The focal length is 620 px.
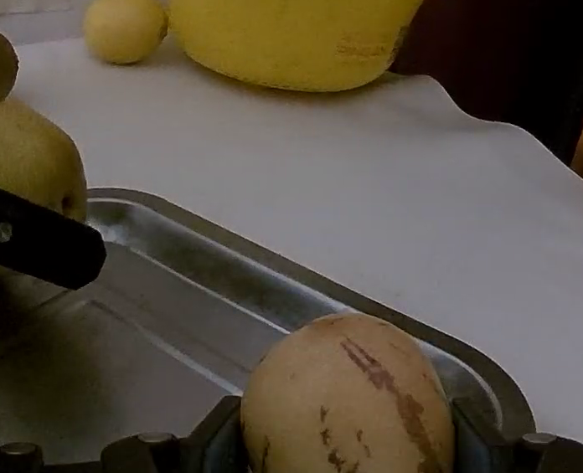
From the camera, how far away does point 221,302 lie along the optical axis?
0.744 ft

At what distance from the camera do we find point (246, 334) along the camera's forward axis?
21.4 centimetres

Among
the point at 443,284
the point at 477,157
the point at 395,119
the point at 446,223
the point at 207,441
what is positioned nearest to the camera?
the point at 207,441

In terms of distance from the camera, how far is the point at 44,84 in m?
0.382

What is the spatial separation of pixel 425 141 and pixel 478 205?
0.077 metres

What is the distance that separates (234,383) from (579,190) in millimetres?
291

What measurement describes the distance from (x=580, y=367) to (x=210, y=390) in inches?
5.87

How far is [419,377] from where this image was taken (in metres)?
0.119

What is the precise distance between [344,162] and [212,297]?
15.1 cm

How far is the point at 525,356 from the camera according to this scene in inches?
9.24

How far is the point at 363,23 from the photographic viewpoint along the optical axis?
1.250ft

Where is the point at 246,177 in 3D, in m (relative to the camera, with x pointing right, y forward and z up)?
(-0.023, 0.318, 0.030)

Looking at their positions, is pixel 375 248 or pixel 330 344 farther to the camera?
pixel 375 248

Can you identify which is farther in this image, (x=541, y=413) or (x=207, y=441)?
(x=541, y=413)

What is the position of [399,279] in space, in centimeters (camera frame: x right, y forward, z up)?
(4.6, 26.5, -1.8)

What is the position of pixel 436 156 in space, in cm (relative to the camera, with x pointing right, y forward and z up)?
(8.9, 38.0, 5.0)

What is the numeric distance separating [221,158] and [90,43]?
171 millimetres

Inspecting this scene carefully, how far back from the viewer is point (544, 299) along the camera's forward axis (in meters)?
0.271

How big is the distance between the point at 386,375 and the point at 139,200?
6.61 inches

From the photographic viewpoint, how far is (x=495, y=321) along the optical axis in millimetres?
251

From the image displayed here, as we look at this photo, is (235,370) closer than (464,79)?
Yes

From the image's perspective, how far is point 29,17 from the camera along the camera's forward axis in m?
0.428

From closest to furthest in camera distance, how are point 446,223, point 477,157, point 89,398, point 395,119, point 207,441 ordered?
point 207,441
point 89,398
point 446,223
point 477,157
point 395,119
